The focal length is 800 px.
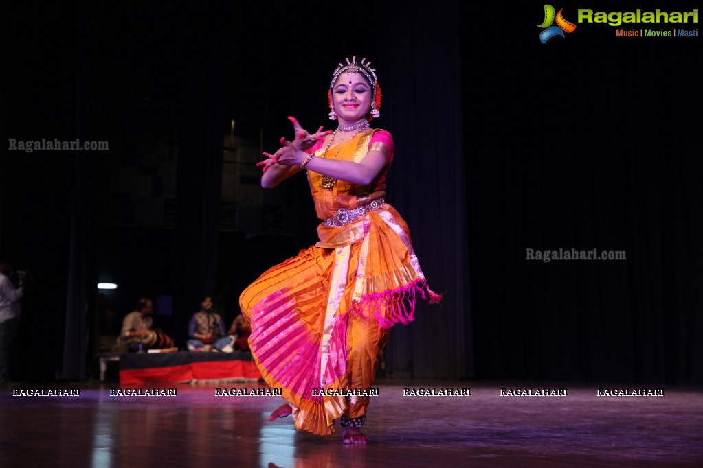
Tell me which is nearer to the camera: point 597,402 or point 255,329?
point 255,329

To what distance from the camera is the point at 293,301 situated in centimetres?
316

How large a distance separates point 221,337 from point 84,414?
16.6ft

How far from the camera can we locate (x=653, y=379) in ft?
27.0

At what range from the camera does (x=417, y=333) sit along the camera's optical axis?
966 cm

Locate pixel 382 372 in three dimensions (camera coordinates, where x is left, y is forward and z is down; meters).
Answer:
(-0.39, 10.08, 1.75)

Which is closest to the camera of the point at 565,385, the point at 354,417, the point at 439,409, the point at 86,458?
the point at 86,458

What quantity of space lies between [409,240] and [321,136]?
1.77 ft

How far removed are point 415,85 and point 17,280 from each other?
522 centimetres

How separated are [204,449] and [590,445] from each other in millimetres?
1363

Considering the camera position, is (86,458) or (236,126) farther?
(236,126)

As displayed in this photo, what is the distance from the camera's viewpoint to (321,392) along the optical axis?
302cm

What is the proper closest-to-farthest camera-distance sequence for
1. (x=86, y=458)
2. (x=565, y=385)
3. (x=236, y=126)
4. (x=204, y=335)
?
(x=86, y=458) → (x=565, y=385) → (x=204, y=335) → (x=236, y=126)

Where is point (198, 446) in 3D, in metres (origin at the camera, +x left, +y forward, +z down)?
(0.54, 2.84, 0.75)

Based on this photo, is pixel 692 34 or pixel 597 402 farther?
pixel 692 34

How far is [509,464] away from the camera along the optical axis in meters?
2.34

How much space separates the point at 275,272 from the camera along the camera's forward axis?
321 centimetres

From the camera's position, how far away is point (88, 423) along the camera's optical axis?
379 cm

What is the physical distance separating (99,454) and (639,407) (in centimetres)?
355

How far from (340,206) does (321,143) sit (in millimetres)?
328

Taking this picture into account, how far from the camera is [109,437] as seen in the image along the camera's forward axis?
313cm

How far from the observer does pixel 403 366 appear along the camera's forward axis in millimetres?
9727

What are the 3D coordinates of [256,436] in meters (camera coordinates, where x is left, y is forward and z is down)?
(0.38, 3.20, 0.81)
